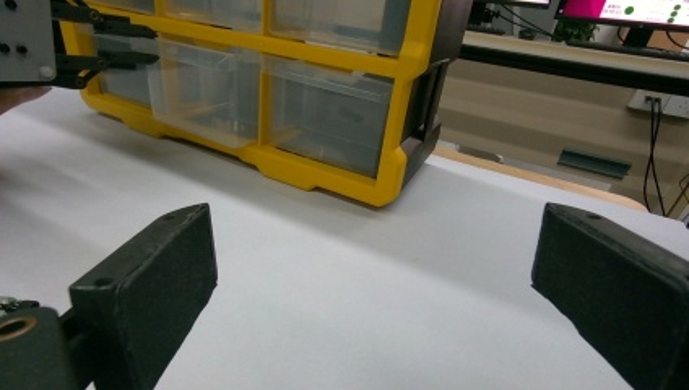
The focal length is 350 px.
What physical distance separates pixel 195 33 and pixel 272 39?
8.3cm

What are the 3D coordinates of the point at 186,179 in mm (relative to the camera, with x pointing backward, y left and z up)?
(-309, 138, 13)

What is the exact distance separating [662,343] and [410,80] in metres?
0.21

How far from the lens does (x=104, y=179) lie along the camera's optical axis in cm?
29.4

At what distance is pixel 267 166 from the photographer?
1.051ft

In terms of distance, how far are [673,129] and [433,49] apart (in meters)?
1.27

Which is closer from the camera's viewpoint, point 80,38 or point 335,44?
point 335,44

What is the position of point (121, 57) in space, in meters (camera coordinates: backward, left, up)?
(-0.290, 0.184, 0.113)

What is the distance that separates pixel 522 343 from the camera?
0.19 m

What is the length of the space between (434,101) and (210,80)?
19.8 centimetres

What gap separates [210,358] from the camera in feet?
0.52

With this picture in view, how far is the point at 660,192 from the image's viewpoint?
1151 mm

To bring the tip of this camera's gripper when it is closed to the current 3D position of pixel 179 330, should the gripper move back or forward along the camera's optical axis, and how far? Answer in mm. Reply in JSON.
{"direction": "back", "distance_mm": 37}

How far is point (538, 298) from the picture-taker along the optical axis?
222mm

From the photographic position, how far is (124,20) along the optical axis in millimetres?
287

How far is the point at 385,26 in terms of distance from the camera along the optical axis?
0.24m

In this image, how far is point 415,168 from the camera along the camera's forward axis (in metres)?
0.33

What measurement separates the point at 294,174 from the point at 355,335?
0.16 m

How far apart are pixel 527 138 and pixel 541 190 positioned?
1.01 m

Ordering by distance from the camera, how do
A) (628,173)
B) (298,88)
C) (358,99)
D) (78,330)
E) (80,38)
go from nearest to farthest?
(78,330) → (358,99) → (298,88) → (80,38) → (628,173)

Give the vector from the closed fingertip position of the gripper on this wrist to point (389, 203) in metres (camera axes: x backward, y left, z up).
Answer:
(-0.199, -0.031, -0.002)

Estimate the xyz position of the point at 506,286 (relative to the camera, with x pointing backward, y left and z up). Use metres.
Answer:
(-0.229, -0.106, -0.060)

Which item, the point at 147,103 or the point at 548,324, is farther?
the point at 147,103

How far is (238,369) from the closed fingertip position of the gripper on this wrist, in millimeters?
101

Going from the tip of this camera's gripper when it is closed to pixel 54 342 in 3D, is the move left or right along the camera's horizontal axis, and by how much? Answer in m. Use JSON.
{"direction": "left", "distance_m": 0.051}

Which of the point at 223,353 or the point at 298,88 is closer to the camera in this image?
the point at 223,353

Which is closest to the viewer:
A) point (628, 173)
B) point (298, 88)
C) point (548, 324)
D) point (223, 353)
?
point (223, 353)
